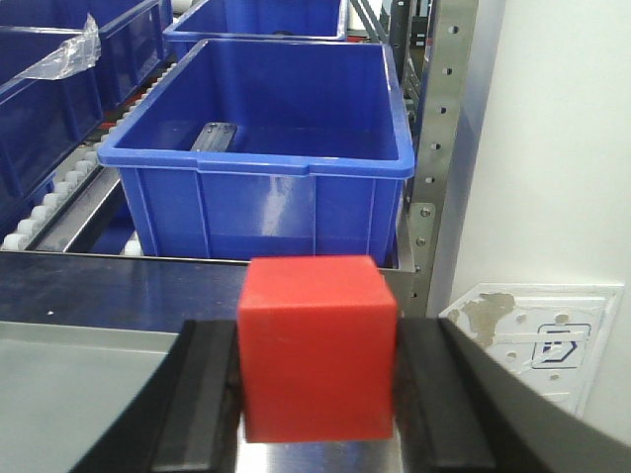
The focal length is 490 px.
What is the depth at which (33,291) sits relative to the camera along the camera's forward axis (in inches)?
20.72

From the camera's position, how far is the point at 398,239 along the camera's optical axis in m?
0.643

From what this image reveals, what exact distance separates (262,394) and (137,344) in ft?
1.241

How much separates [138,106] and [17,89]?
0.212m

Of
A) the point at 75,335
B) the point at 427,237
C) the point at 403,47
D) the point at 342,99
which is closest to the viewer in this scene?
the point at 75,335

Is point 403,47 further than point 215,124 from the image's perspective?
Yes

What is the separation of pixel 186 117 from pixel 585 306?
0.743 m

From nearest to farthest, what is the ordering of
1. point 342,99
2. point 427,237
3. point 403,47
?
point 427,237
point 342,99
point 403,47

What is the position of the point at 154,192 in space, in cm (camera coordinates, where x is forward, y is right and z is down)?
(56.1, -18.4, -5.1)

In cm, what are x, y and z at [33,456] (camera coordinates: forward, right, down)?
(35.6, -20.1, 15.7)

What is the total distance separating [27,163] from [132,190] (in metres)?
0.296

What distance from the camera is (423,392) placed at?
8.9 centimetres

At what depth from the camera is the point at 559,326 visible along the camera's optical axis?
2.859 ft

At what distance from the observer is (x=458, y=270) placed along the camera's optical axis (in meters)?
0.834

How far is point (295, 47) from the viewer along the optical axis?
874mm

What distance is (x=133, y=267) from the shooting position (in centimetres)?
57.2

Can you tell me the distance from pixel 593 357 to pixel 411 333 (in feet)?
3.128

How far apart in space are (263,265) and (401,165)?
423 millimetres

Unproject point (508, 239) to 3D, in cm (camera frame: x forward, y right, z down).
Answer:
(80.5, 31.6, 0.5)

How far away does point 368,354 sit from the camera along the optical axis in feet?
0.348

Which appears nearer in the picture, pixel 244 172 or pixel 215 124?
pixel 244 172

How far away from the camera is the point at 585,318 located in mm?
867

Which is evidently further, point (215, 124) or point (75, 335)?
point (215, 124)
